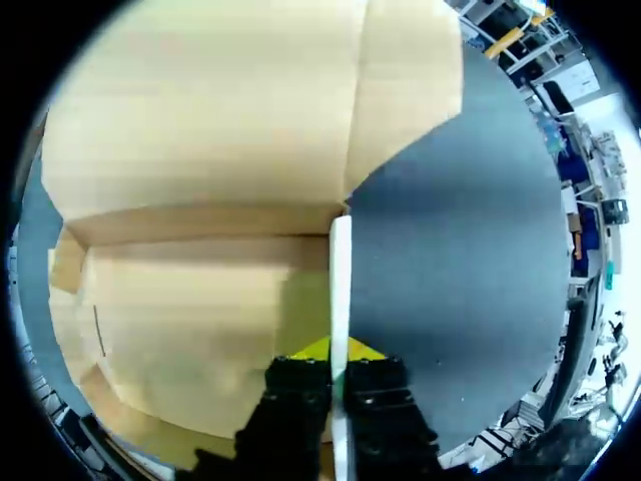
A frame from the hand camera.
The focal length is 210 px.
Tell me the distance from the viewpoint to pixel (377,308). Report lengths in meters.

About 0.121 meters from the camera.

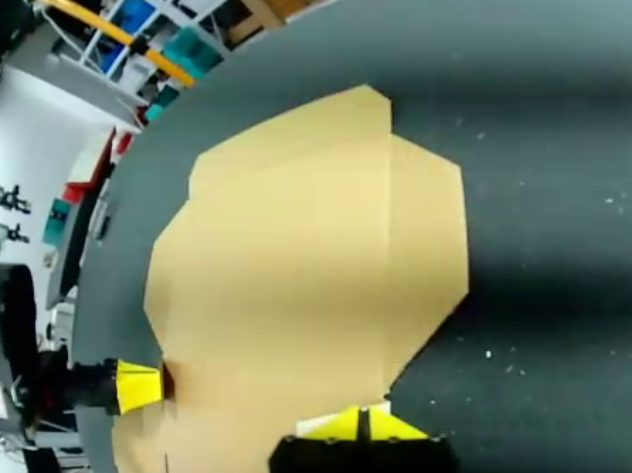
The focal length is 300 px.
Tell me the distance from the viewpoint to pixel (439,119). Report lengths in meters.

About 0.150 meters from the camera.

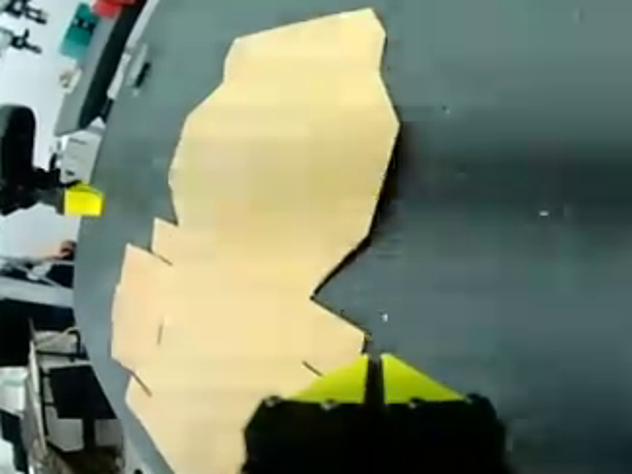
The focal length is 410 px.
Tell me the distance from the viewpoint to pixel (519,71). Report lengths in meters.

About 0.163 meters from the camera.

